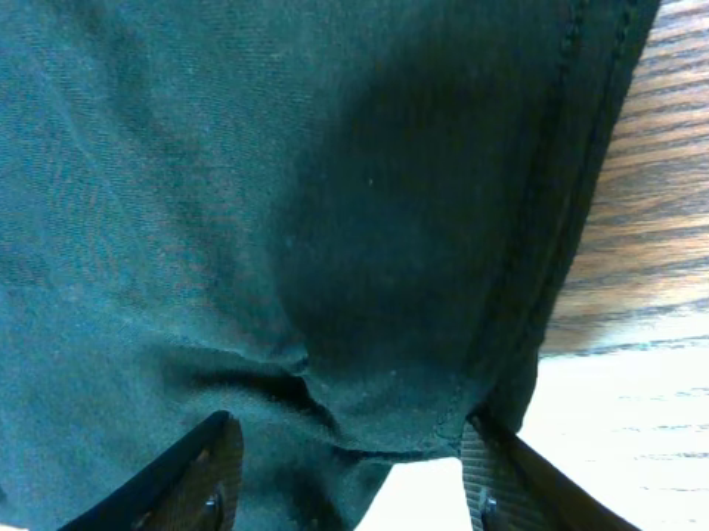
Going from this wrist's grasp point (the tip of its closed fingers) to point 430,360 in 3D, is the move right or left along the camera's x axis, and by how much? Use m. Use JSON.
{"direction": "right", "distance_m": 0.018}

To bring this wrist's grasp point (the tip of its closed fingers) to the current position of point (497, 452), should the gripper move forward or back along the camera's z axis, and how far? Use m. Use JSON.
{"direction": "back", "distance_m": 0.020}

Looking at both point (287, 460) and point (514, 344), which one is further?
point (287, 460)

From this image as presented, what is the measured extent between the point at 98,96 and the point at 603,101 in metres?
0.104

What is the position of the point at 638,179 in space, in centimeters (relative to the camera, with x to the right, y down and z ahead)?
(5.3, -1.6, 8.8)

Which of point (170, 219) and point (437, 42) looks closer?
point (437, 42)

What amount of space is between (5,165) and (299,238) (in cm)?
8.4

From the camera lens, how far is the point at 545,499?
0.198ft

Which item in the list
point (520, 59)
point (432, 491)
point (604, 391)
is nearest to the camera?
point (520, 59)

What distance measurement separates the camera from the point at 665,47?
79mm

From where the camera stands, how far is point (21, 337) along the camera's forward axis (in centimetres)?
14.7

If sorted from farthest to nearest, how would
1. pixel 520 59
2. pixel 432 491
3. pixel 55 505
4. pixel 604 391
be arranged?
pixel 55 505, pixel 432 491, pixel 604 391, pixel 520 59

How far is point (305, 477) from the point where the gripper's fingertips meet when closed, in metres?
0.049

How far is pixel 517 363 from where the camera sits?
4.13 inches

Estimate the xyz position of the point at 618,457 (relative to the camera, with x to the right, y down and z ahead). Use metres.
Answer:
(0.062, 0.045, 0.112)

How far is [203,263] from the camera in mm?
117

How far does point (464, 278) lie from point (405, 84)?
0.041m

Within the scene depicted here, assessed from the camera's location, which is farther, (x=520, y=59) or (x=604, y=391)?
(x=604, y=391)

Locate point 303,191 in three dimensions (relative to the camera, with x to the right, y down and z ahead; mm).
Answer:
(-11, -16, 105)

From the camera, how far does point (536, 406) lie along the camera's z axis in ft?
0.369

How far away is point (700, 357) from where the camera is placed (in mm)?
98

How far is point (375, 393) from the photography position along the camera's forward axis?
11.3 cm

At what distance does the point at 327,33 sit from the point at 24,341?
132 millimetres

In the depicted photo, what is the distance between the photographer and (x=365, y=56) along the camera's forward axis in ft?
0.294

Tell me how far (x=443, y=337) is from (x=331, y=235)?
0.034m

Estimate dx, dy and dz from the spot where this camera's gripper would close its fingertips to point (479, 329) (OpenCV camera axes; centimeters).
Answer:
(2.8, -2.0, 1.1)

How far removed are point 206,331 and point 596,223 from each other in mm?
93
